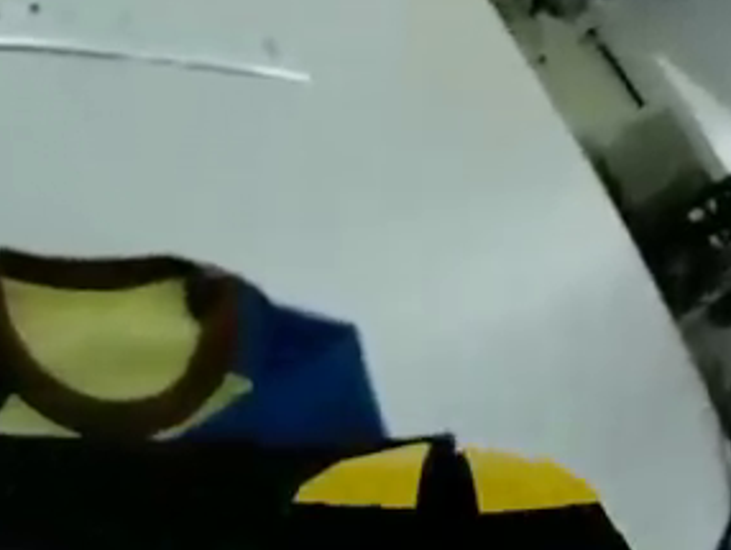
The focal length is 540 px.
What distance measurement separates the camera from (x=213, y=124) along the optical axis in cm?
34.5

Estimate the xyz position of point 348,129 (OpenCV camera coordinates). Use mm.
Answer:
(-15, -117, 428)

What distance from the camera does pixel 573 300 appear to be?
1.671 feet

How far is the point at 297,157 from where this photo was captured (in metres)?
0.38

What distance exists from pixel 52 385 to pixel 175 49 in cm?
25.2

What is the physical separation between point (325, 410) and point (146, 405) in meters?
0.10

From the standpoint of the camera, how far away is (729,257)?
1790 millimetres

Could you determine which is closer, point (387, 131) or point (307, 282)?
point (307, 282)

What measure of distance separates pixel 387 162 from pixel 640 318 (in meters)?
0.37

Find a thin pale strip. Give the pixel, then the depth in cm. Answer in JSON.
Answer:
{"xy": [131, 55], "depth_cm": 32.7}

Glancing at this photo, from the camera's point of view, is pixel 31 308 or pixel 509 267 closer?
pixel 31 308

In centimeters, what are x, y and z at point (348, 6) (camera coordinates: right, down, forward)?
(-2.4, -28.0, 52.2)

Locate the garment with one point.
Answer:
(93,464)

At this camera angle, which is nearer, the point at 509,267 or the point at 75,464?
the point at 75,464

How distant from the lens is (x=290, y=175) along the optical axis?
0.37 metres

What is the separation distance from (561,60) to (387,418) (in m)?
3.67

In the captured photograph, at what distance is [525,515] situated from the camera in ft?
0.28

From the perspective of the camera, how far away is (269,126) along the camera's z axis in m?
0.38

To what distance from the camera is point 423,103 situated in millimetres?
516
